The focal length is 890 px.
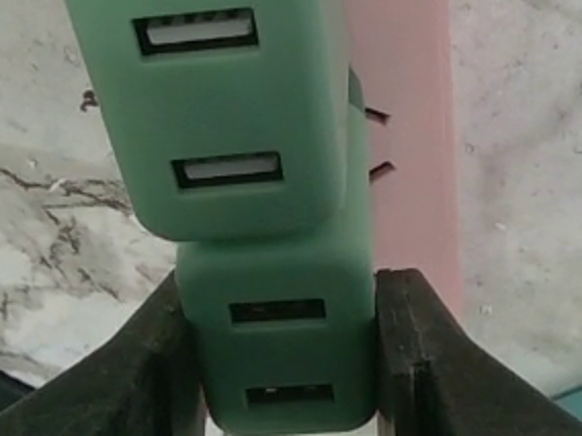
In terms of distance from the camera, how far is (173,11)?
0.289 ft

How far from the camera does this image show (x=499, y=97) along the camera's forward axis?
0.181 m

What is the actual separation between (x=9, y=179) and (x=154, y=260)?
0.039 m

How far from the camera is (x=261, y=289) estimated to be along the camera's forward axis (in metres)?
0.115

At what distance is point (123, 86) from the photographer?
9.5cm

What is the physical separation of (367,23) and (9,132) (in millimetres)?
89

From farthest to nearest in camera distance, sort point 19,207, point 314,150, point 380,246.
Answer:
point 19,207 > point 380,246 > point 314,150

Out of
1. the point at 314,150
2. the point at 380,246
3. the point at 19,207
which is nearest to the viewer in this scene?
the point at 314,150

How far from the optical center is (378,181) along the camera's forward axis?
161 millimetres

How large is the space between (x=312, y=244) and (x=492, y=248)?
10.8 cm

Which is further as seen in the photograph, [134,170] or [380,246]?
[380,246]

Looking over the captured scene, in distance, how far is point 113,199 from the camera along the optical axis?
20.3cm

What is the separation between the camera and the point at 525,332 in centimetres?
23.1

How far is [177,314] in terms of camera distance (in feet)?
0.385

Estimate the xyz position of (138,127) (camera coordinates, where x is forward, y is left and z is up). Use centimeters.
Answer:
(9.8, 1.7, 1.0)

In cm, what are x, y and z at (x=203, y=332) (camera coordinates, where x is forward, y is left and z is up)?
(11.7, 1.1, -1.5)

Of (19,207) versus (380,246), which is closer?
(380,246)

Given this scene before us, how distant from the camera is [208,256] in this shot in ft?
0.373

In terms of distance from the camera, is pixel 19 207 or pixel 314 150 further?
pixel 19 207

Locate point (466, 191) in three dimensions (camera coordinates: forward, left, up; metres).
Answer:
(0.198, -0.040, 0.006)

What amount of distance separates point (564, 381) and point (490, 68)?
0.353ft

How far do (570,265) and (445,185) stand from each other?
68mm
